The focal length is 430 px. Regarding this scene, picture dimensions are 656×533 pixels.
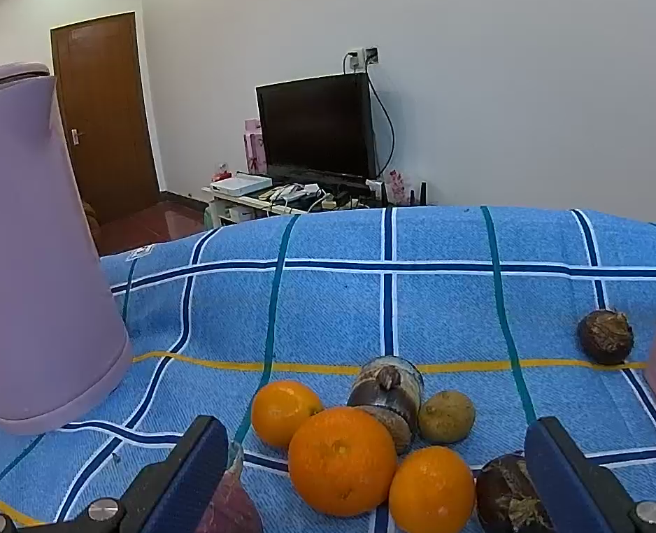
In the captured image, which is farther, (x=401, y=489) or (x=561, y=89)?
(x=561, y=89)

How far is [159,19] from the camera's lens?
10.676 feet

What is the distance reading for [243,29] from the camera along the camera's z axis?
7.581ft

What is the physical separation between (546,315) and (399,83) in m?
1.548

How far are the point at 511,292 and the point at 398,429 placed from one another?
0.148 m

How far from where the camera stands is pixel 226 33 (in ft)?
8.090

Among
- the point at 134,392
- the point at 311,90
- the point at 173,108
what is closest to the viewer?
the point at 134,392

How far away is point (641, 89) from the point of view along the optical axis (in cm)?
90.1

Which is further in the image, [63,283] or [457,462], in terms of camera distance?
[63,283]

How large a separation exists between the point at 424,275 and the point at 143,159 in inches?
173.21

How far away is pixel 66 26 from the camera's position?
3.132 metres

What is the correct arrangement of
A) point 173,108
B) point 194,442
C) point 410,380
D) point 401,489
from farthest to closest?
1. point 173,108
2. point 410,380
3. point 401,489
4. point 194,442

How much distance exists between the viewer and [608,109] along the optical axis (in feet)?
3.302

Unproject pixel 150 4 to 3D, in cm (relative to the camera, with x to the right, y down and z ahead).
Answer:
(-176.7, -254.9, 335.2)

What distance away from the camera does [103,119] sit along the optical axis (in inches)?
144.67

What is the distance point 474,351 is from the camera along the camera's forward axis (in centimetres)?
25.1

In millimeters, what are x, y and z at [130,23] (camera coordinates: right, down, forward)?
(-2053, -2486, 3536)

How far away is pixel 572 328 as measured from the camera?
25.5 centimetres

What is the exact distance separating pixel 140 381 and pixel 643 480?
307 millimetres

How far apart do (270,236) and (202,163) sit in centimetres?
325.2

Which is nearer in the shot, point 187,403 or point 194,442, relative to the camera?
point 194,442

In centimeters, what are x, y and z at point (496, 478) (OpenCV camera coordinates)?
(6.4, 8.1, 14.1)

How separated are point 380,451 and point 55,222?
23.1 centimetres
